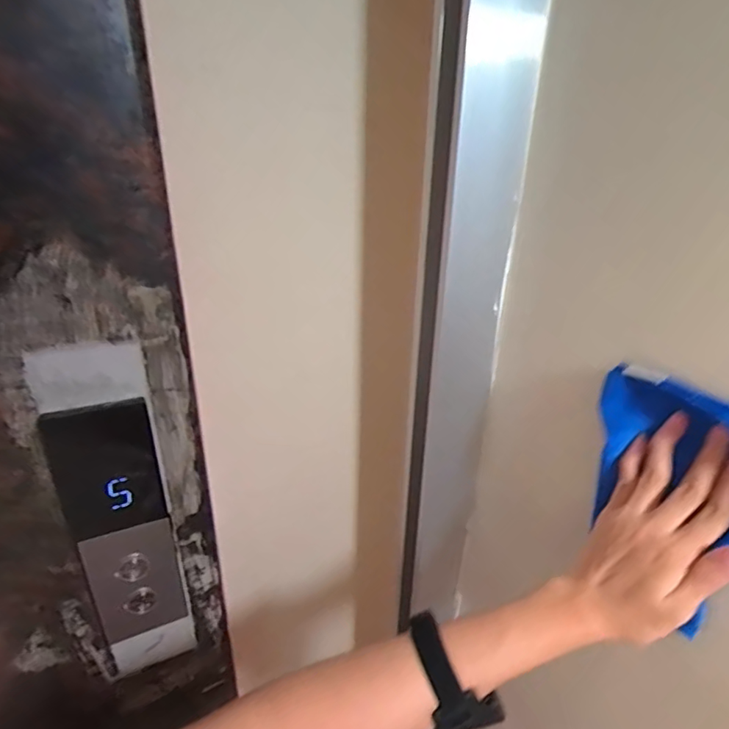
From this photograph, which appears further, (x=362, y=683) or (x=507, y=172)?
(x=507, y=172)

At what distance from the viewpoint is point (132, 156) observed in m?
0.43

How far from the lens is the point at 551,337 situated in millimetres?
528

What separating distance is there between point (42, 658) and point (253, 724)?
366 millimetres

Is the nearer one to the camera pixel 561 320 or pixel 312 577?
pixel 561 320

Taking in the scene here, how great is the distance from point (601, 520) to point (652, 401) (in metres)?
0.10

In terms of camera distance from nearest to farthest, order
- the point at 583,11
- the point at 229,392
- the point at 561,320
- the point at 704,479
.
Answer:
the point at 704,479, the point at 583,11, the point at 561,320, the point at 229,392

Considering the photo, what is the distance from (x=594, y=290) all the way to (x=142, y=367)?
17.58 inches

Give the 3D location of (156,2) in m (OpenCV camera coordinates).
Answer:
(-0.155, -0.271, 0.408)

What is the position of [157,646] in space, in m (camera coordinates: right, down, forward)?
(-0.247, 0.338, 0.603)

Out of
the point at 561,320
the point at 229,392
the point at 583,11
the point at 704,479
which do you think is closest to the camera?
the point at 704,479

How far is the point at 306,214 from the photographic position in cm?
55.7

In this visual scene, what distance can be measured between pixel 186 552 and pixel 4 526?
0.17m

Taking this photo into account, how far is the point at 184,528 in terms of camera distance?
56.5 centimetres

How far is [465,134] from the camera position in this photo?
1.364 ft

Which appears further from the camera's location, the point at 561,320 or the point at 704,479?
the point at 561,320

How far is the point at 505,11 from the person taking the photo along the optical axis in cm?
39.4

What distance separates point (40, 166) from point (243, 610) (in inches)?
23.65

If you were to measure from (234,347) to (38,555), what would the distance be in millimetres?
278

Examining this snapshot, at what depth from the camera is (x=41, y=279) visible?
425 millimetres

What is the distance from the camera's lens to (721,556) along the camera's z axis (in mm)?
308

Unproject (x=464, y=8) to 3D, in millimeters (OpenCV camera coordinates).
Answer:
(74, -262, 387)

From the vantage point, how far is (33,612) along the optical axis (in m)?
0.52
